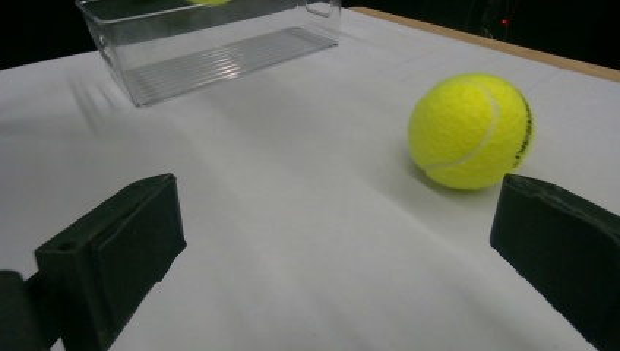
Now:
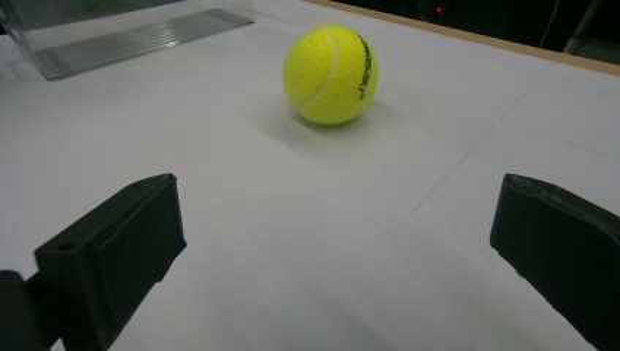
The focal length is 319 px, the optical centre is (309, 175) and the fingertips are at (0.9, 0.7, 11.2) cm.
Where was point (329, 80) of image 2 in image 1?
[483, 146]
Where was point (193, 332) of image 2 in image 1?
out of view
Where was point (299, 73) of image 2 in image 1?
[441, 133]
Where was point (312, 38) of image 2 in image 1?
[461, 92]
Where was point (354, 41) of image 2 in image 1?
[515, 99]
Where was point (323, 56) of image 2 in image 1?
[479, 116]
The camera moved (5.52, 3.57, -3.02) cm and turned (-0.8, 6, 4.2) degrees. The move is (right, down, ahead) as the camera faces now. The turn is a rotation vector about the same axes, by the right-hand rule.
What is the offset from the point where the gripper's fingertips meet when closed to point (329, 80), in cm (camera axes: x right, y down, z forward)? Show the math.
Same point in image 1: (483, 146)
Lens distortion: small
Corrected for the turn = (483, 146) rotated by (0.8, -6, -4.2) degrees = (440, 132)
Parallax in x = 440 − 329 = 111 px
Pixels from centre = 440 − 309 = 131 px
Depth = (focal length × move right − pixels from centre × move ahead) / parallax = (319 × 5.52 − 131 × (-3.02)) / 111 = (1760.88 − (-395.62)) / 111 = 2156.5 / 111 = 19.4 cm
Right of the camera = (x − centre x) × depth / focal length = (329 − 309) × 19.4 / 319 = 1.2 cm
Down from the camera = (y − centre y) × depth / focal length = (80 − 175) × 19.4 / 319 = -5.8 cm
From the fingertips = (right, down, depth) − fingertips = (1.2, -5.8, 19.4) − (0.9, 0.7, 11.2) = (0.3, -6.5, 8.2) cm
Would the fingertips close on that exact spot? no
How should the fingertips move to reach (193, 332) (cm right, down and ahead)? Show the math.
Same point in image 1: out of view, so can't triangulate
Depth ≈ 12.6 cm
Right of the camera = (x − centre x) × depth / focal length = (193 − 309) × 12.6 / 319 = -4.6 cm
Down from the camera = (y − centre y) × depth / focal length = (332 − 175) × 12.6 / 319 = 6.2 cm
From the fingertips = (right, down, depth) − fingertips = (-4.6, 6.2, 12.6) − (0.9, 0.7, 11.2) = (-5.5, 5.5, 1.4) cm
Would the fingertips close on that exact spot? no
